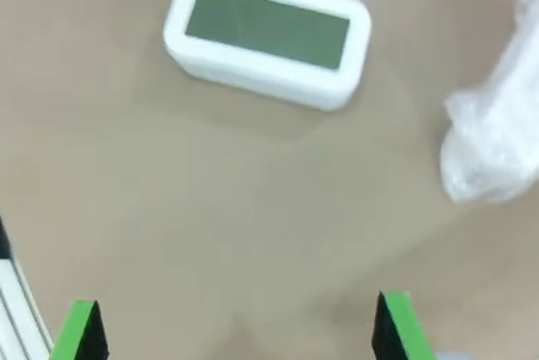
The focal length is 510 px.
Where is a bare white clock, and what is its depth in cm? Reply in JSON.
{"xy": [269, 35], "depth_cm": 33.4}
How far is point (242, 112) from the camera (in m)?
0.376
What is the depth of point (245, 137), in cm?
37.2
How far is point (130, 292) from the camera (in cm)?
36.5
